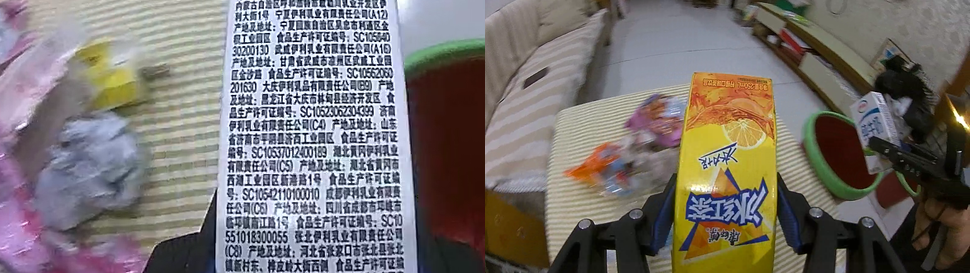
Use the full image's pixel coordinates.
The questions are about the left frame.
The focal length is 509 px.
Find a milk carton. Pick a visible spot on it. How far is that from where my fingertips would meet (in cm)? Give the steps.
Where the fingertips would meet: pixel (318, 215), depth ≈ 12.9 cm
Milk carton: pixel (312, 166), depth ≈ 9.8 cm
Ahead = object depth - fingertip depth = 9.8 - 12.9 = -3.1 cm
Right of the fingertips ≈ -0.1 cm
Down from the fingertips ≈ -1.9 cm
Total distance = √(ahead² + right² + down²) = √((-3.1)² + (-0.1)² + (-1.9)²) = 3.6 cm
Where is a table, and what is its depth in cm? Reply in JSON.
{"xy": [179, 15], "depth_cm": 41.8}
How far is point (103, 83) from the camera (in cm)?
32.9
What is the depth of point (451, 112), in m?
0.356
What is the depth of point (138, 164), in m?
0.297
